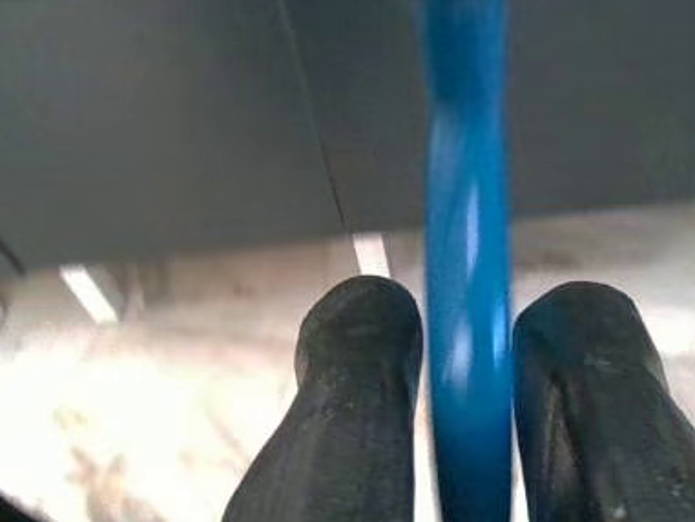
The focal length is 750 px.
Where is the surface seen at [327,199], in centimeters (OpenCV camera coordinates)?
(-2.0, -6.4, 79.0)

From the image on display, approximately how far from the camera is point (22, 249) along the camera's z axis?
86.4 centimetres

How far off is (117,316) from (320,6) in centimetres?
66.8

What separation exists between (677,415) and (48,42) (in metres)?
0.665

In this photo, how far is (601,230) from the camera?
1.050 metres

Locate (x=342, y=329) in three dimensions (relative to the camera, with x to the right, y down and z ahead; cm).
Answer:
(-0.1, 0.8, 9.2)

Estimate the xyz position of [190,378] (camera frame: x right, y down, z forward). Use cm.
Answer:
(-21.1, 16.0, 102.9)

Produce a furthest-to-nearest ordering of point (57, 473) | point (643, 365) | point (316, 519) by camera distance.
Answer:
point (57, 473)
point (643, 365)
point (316, 519)

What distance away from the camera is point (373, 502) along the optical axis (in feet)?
0.200

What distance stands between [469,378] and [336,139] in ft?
2.126

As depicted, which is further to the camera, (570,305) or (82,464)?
(82,464)

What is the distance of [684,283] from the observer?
962 mm

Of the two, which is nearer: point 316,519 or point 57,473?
point 316,519

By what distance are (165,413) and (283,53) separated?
55.5cm

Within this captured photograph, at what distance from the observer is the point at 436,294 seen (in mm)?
87

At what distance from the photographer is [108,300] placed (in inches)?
42.82

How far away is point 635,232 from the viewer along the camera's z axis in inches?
40.76

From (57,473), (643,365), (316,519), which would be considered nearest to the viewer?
(316,519)

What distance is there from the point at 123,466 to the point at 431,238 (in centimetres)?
95.5

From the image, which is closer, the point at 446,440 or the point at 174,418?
the point at 446,440

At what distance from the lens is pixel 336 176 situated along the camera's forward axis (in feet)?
2.499

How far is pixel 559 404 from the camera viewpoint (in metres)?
0.076

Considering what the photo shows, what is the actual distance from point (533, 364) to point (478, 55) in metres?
0.039
